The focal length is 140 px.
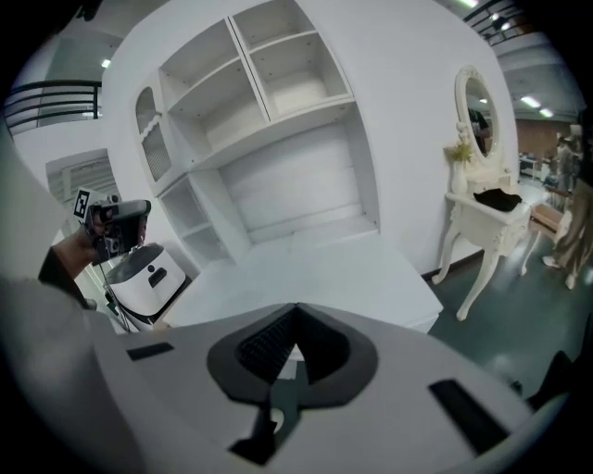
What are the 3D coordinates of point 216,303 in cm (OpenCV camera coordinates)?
(-31.2, 26.5, 47.6)

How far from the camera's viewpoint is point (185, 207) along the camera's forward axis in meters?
0.70

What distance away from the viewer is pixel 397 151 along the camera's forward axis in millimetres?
559

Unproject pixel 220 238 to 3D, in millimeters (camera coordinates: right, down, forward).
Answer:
(-355, 12, 618)

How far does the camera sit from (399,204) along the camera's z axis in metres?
0.69

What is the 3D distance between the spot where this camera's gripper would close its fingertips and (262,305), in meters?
0.36

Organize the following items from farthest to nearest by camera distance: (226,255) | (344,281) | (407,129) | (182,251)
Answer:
(182,251) > (226,255) > (407,129) > (344,281)

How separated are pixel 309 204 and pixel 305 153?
26.1 cm

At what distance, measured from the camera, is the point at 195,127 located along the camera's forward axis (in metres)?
0.53

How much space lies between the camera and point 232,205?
75.3 centimetres

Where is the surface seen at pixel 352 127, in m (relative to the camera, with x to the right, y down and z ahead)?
(0.220, -0.423, 0.441)

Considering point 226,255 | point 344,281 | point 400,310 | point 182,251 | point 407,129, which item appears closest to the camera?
point 400,310

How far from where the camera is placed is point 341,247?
0.55 m

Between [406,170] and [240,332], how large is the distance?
91.2 centimetres

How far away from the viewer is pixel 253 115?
1.799 feet

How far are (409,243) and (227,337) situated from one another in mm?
1092

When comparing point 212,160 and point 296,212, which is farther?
point 296,212

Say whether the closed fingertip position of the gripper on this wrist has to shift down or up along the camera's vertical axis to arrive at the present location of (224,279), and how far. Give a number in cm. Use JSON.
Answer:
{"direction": "down", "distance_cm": 15.4}

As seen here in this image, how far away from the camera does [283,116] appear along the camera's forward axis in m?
0.36

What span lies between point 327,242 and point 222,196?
58.8cm

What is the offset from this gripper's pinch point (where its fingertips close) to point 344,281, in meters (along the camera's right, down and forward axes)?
(0.151, 0.085, 0.288)

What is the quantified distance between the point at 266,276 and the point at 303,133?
0.67 meters

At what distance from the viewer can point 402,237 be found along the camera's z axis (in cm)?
78.0

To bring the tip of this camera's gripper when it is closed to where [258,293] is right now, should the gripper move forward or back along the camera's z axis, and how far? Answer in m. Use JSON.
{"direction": "forward", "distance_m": 0.359}

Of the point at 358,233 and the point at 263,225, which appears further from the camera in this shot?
the point at 263,225

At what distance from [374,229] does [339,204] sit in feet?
0.80
